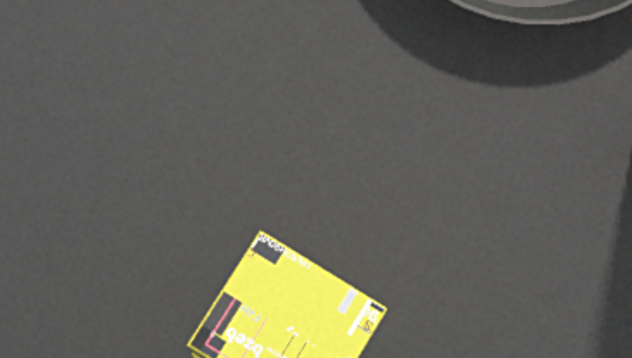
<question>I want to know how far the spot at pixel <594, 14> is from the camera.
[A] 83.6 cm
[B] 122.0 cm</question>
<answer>A</answer>
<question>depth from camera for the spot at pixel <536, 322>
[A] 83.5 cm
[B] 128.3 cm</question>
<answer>A</answer>
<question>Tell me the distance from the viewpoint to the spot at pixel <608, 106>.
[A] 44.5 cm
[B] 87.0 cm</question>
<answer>B</answer>
